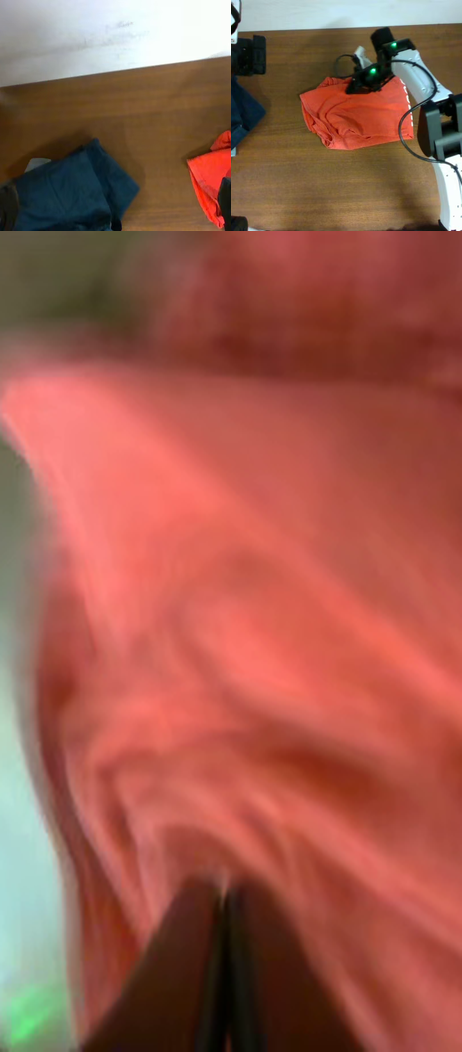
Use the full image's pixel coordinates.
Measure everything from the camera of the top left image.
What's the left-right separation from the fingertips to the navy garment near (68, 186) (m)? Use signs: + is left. 0.114
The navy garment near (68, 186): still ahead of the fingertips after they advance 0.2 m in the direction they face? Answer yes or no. Yes.
